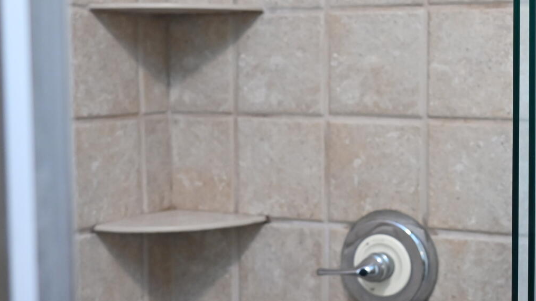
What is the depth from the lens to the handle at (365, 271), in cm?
148.8
